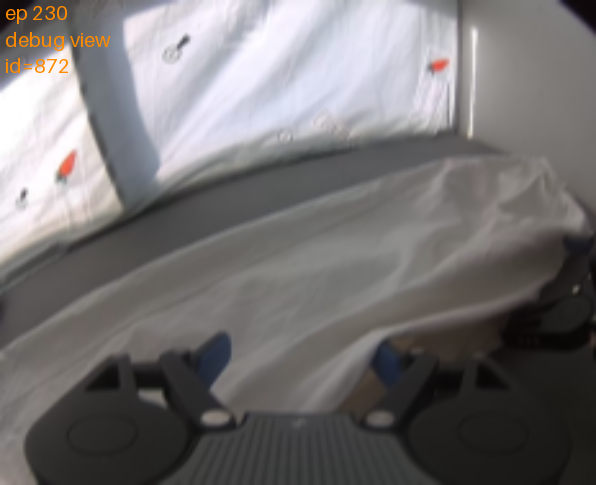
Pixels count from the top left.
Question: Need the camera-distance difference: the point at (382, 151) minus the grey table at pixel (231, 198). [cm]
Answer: About 9.3 centimeters.

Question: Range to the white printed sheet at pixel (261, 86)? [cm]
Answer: About 42.1 centimeters.

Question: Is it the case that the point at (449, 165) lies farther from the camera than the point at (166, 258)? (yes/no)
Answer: Yes.

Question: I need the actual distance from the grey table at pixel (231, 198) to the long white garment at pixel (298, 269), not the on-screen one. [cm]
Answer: About 24.2 centimeters.

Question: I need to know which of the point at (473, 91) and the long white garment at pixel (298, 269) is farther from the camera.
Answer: The point at (473, 91).

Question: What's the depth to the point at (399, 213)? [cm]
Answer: About 31.5 centimeters.

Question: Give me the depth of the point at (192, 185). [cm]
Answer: About 47.1 centimeters.

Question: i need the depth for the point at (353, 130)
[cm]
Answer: About 55.1 centimeters.

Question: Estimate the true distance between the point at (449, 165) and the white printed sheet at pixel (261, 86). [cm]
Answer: About 34.9 centimeters.

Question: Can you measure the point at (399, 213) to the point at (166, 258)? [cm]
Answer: About 27.2 centimeters.

